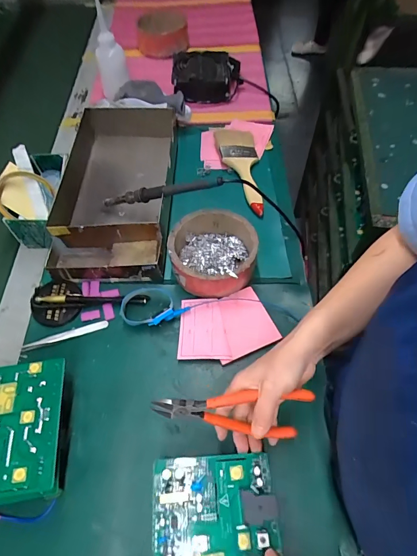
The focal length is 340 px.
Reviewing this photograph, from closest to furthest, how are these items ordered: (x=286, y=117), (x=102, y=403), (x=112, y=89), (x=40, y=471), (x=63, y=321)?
1. (x=40, y=471)
2. (x=102, y=403)
3. (x=63, y=321)
4. (x=112, y=89)
5. (x=286, y=117)

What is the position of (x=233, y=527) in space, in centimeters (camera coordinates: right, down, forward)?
(2.3, 22.8, 31.4)

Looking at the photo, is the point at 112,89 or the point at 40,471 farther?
the point at 112,89

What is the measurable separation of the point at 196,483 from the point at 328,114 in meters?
0.953

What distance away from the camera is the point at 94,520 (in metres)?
0.357

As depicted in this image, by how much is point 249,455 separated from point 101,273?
29.6 cm

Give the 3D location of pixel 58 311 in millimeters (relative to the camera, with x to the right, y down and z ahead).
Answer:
(-205, 46, 469)

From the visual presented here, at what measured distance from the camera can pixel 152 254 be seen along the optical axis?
480 millimetres

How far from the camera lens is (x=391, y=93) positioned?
2.768 ft

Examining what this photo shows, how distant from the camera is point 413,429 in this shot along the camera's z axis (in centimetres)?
17.0

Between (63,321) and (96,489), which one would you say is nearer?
(96,489)

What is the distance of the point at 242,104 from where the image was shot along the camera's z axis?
705mm

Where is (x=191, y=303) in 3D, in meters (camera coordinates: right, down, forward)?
(-0.023, 0.035, 0.471)

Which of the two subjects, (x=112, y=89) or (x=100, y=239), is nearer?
(x=100, y=239)

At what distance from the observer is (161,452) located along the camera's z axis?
0.393 metres

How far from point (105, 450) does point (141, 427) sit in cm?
4.5

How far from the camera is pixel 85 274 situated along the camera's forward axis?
480 mm

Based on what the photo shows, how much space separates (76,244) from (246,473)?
372 mm

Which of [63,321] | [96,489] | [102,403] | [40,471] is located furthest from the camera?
[63,321]

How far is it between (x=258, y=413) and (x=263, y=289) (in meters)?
0.213

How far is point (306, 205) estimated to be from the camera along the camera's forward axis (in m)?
1.308

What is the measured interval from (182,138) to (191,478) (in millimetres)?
557

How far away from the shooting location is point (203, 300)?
47.2 cm
